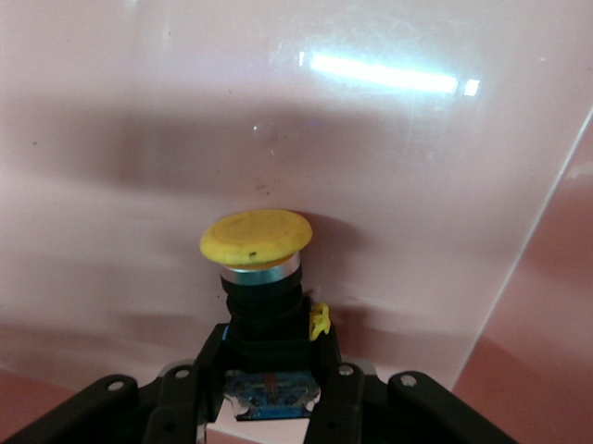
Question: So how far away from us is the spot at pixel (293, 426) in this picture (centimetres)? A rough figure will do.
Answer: Around 17 centimetres

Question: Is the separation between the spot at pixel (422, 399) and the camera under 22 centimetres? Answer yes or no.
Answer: Yes

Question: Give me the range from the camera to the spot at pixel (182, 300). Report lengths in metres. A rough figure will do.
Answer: Around 0.16 metres

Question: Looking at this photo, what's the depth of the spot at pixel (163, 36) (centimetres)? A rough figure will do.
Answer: Around 13 centimetres

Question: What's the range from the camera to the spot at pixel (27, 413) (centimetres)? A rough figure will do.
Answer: Around 17 centimetres

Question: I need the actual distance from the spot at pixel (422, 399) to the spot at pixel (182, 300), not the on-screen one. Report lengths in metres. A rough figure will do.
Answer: Around 0.10 metres

